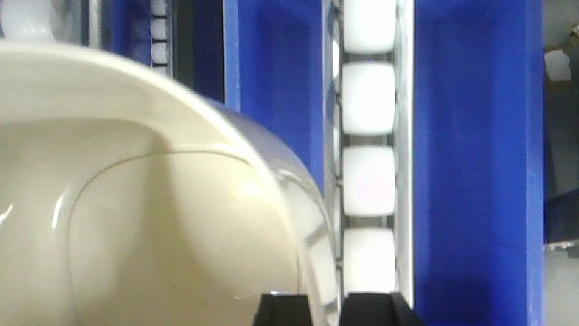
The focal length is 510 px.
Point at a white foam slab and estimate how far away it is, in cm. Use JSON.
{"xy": [368, 81], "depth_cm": 22.0}
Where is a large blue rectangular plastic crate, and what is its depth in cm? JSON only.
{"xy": [479, 195], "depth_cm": 70.8}
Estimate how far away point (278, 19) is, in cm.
69.3
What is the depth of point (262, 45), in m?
0.689
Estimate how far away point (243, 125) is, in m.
0.119
